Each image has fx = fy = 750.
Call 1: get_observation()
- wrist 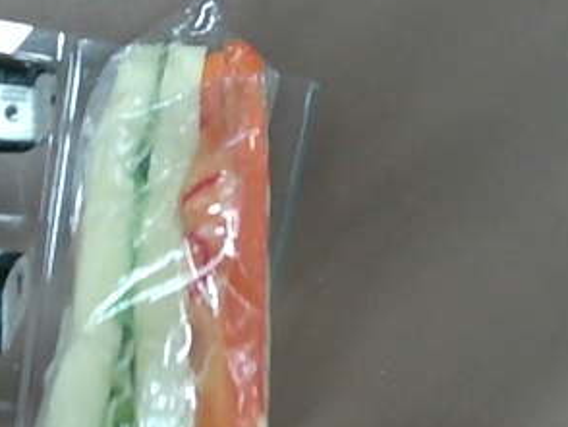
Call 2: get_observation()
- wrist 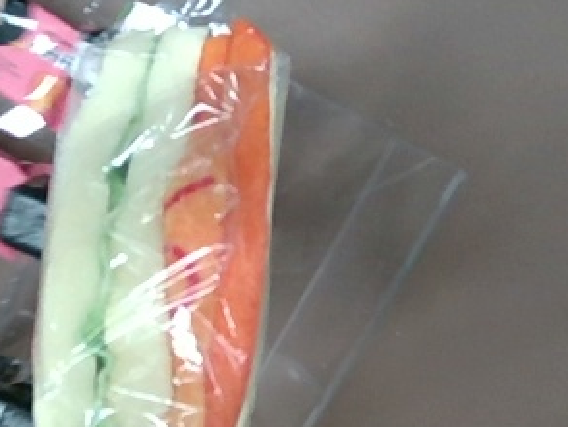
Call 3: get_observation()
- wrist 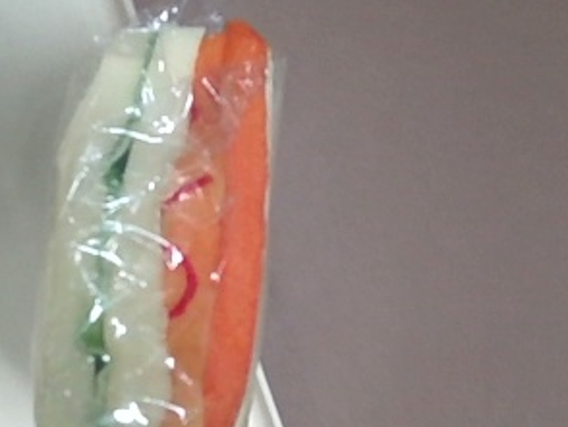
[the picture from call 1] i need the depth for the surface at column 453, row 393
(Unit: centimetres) The depth is 43 cm.
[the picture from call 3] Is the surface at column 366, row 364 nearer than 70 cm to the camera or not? yes
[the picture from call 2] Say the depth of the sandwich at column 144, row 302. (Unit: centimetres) Estimated at 13 cm.
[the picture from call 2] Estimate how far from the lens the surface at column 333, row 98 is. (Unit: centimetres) About 44 cm from the camera.
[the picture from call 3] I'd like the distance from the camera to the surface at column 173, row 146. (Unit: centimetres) 14 cm, roughly.
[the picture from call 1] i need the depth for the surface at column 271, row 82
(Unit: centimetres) Looks like 38 cm.
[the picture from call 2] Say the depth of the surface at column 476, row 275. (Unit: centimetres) I'd say 46 cm.
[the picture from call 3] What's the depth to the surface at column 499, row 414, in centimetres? Looks like 36 cm.
